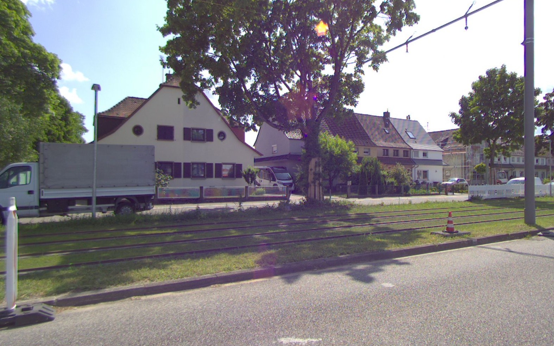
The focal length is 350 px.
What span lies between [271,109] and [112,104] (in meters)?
17.9

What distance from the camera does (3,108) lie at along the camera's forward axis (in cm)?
1767

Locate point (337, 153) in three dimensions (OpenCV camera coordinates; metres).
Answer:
(6.11, -1.92, 34.56)

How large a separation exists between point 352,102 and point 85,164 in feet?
44.2

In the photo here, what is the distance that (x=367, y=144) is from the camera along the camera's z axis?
43301 millimetres

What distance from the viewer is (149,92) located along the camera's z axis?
27.3 m

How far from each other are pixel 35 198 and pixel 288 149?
27.4 metres

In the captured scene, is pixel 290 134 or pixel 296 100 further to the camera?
pixel 290 134

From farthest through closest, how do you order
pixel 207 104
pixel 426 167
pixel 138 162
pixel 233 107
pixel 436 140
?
pixel 436 140 → pixel 426 167 → pixel 207 104 → pixel 233 107 → pixel 138 162

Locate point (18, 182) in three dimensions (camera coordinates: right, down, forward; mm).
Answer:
(-8742, 320, 12242)

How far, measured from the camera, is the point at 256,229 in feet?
34.0

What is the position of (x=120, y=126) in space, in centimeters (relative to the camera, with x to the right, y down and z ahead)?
(-1156, -334, 2638)

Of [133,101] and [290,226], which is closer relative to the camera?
[290,226]

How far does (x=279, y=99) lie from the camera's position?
64.3ft

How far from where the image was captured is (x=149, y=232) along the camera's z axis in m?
9.86

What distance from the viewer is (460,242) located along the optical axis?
26.3 feet

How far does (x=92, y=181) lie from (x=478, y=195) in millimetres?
22994

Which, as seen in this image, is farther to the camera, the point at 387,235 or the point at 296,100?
the point at 296,100

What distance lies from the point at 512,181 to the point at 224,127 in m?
23.6

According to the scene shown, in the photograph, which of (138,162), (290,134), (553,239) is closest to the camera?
(553,239)

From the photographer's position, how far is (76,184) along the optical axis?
12928 millimetres

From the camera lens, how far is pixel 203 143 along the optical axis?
2929 centimetres

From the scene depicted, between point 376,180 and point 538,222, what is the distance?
20.3 metres
